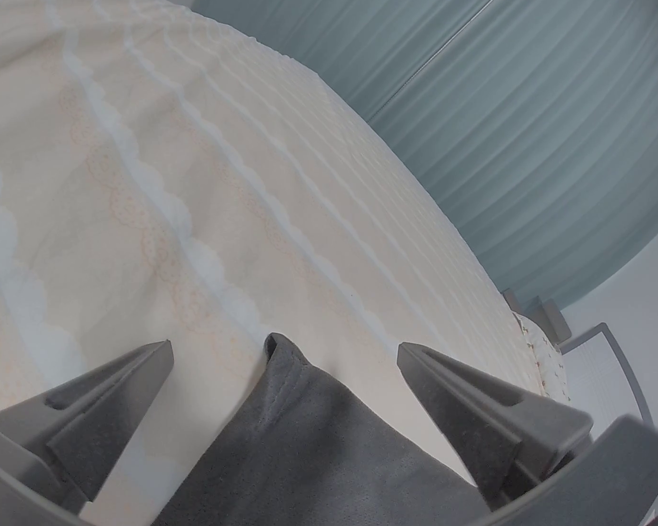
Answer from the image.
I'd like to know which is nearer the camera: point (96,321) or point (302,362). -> point (96,321)
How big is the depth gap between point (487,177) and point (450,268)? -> 66.7 centimeters
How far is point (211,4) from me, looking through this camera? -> 102.6 centimeters
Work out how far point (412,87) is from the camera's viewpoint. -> 107.5 centimeters
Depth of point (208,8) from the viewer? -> 104.3 centimeters
